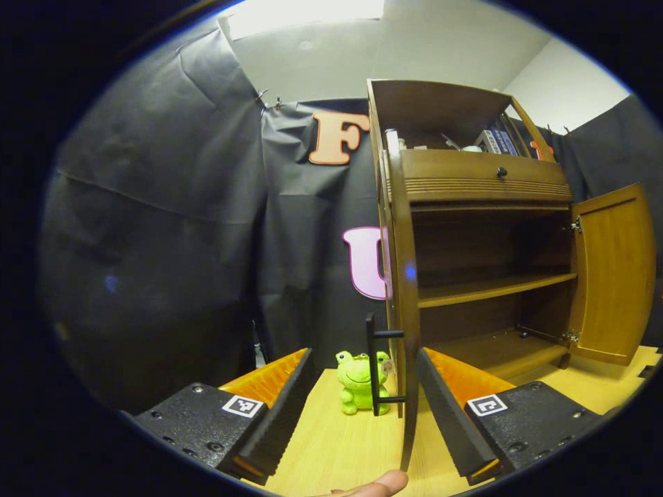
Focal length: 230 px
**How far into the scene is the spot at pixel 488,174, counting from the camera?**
15 in

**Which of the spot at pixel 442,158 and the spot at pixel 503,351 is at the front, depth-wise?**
The spot at pixel 442,158

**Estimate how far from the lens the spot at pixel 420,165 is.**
15 in

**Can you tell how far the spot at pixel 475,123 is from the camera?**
25 in

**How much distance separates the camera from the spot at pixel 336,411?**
16 in

